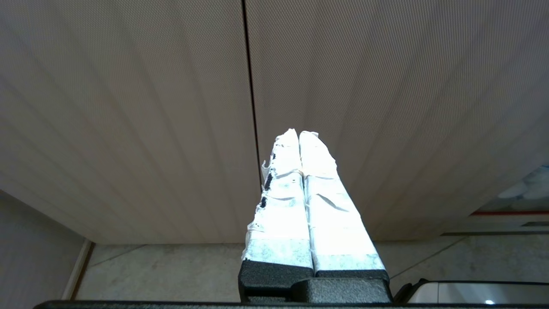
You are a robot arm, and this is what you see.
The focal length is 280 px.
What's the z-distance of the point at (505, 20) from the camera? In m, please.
0.215 meters
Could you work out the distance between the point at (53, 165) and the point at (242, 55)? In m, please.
0.335 meters
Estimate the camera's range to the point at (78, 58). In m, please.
0.241 meters
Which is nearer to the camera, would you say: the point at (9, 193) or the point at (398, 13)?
the point at (398, 13)
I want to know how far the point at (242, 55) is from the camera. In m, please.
0.237 meters
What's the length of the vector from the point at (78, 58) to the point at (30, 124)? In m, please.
0.140 meters
